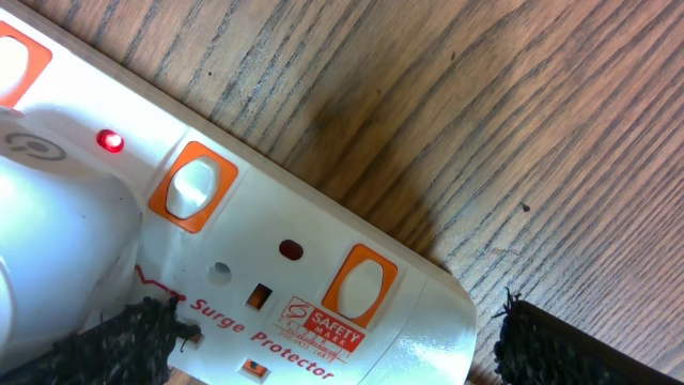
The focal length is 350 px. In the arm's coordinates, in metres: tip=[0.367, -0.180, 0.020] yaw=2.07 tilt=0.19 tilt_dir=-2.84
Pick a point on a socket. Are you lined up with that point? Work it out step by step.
Socket: pixel (277, 266)
Where the gripper would land: (337, 304)
Offset right in the picture ≈ -0.017 m
Offset up in the picture ≈ 0.012 m
Picture right, in the arm's axes = (cos(yaw), sin(yaw)) = (cos(2.07), sin(2.07)) = (-0.479, 0.878)
Picture up, in the arm's axes = (-sin(yaw), cos(yaw)) = (-0.878, -0.479)
Move = offset right × picture right + offset up × picture up = -0.017 × (-0.479, 0.878) + 0.012 × (-0.878, -0.479) = (-0.002, -0.021) m
Goal = tip + move = (0.367, -0.180) + (-0.002, -0.021) = (0.365, -0.201) m
Length of the move = √((-0.002)² + (-0.021)²) = 0.021 m
Lined up (within 0.02 m)? 0.021 ≥ 0.02, so no
